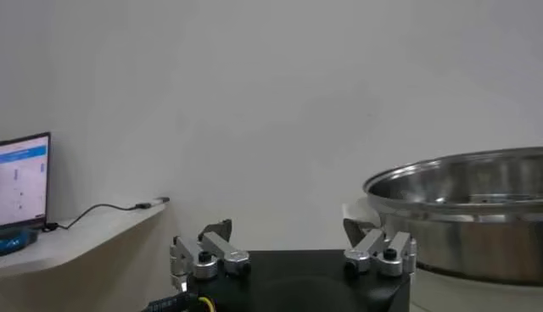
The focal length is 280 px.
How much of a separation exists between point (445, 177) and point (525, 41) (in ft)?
1.367

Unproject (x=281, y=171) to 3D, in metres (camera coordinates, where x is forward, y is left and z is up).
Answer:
(0.715, -0.025, -0.028)

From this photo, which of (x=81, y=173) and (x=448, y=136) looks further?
(x=81, y=173)

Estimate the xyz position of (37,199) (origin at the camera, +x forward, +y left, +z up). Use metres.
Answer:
(0.705, 0.595, -0.099)

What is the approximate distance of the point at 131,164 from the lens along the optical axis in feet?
2.473

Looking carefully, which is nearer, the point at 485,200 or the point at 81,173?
the point at 485,200

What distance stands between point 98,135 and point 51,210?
0.867 feet

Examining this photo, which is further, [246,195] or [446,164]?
[246,195]

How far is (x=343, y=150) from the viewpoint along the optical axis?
27.28 inches

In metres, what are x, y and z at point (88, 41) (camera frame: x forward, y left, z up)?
(0.734, 0.485, 0.314)

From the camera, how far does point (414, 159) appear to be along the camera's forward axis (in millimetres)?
673

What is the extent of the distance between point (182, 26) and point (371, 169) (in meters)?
0.595

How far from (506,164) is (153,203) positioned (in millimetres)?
723

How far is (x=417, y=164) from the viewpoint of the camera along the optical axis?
488mm

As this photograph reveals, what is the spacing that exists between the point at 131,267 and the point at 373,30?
88.5 centimetres

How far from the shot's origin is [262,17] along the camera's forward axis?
27.00 inches

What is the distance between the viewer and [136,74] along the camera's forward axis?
731 mm

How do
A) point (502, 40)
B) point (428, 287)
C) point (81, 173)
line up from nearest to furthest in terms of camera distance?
point (428, 287)
point (502, 40)
point (81, 173)

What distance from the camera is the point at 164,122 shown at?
73.5 centimetres

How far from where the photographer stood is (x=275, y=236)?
733 millimetres

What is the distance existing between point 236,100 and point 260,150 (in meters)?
0.141

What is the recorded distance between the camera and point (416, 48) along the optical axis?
2.142ft

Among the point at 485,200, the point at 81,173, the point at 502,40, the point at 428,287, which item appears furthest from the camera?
the point at 81,173
